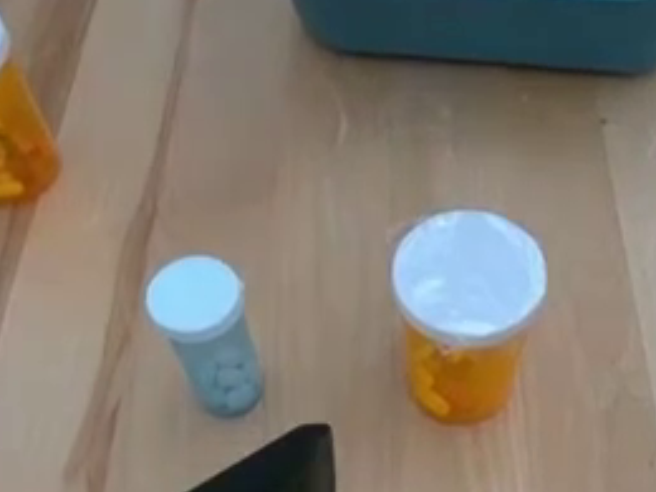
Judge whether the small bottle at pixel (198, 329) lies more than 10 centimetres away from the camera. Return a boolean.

true

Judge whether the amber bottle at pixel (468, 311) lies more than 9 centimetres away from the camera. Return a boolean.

true

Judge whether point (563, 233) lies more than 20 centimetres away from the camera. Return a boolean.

true

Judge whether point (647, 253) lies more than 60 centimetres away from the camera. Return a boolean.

false

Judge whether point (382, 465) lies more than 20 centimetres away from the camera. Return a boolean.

true

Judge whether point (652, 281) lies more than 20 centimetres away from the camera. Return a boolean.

true

